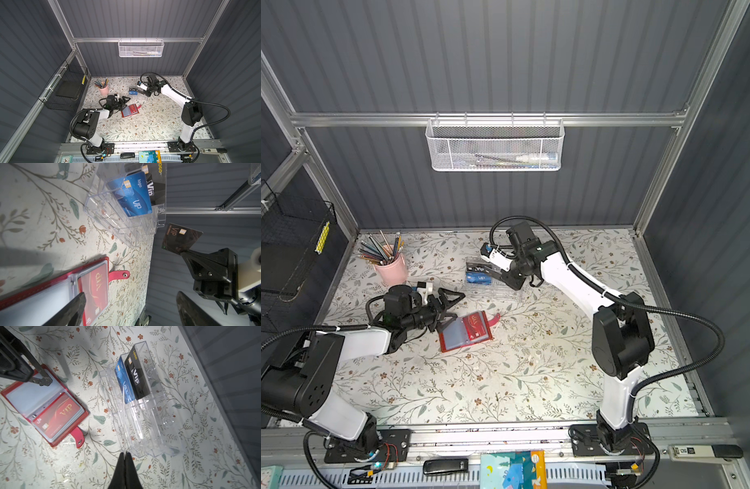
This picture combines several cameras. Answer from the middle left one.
How far must I translate sideways so my jaws align with the black VIP card located at 182,239? A rough figure will do.
100 millimeters right
Which way, and how far, should the hand shift sideways to be centered on the red VIP card located at 97,287? A rough figure will do.
55 millimeters left
The black VIP card located at 182,239 - up or down from the gripper's centerline in the wrist image?
Up
Give me the range from the camera to the black VIP card located at 182,239. A rough figure will do.
177 millimeters
